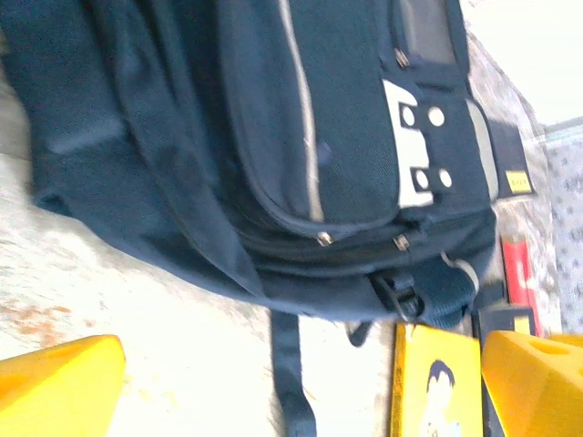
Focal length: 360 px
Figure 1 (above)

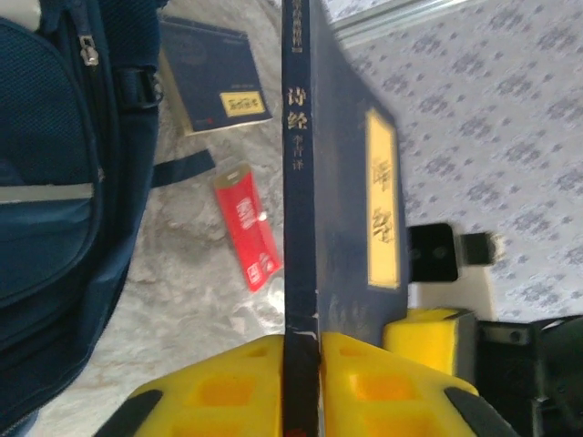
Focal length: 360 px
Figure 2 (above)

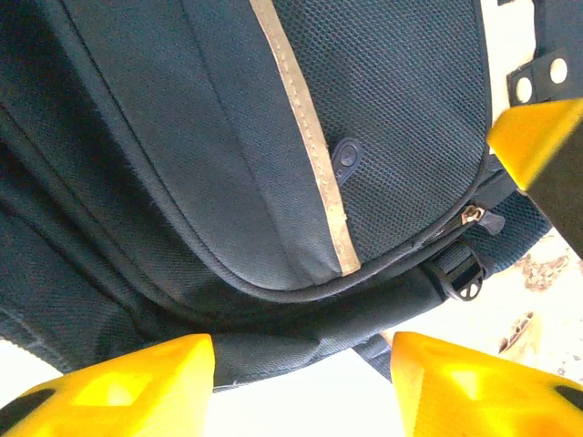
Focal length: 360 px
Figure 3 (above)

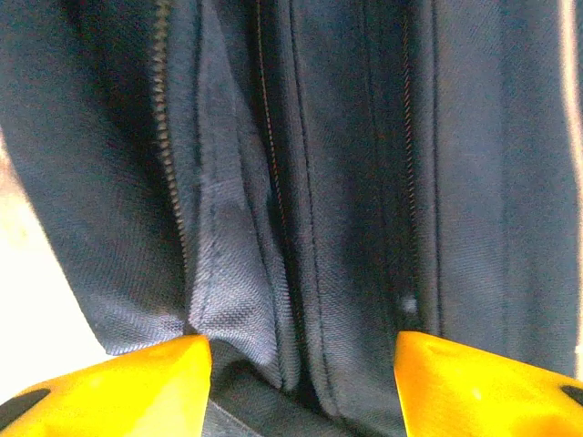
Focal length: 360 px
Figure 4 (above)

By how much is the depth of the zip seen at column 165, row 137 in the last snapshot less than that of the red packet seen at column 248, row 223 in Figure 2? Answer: 403 mm
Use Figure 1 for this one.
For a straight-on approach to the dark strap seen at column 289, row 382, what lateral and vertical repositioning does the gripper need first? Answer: left: 7 mm, then down: 141 mm
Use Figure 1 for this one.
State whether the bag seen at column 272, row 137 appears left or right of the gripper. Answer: left
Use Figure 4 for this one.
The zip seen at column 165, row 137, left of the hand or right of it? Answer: left
